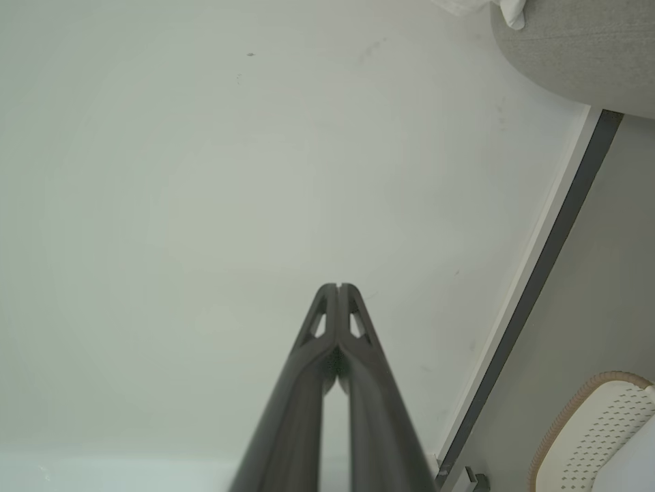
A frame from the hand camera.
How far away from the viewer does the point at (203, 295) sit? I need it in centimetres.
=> 67.7 centimetres
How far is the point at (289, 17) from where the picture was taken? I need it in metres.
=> 0.472 metres
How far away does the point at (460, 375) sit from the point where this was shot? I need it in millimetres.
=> 809 millimetres
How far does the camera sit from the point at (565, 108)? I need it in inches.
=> 20.9 inches
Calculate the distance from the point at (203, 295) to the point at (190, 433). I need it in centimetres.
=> 47.9 centimetres
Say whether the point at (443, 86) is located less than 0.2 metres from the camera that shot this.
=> No
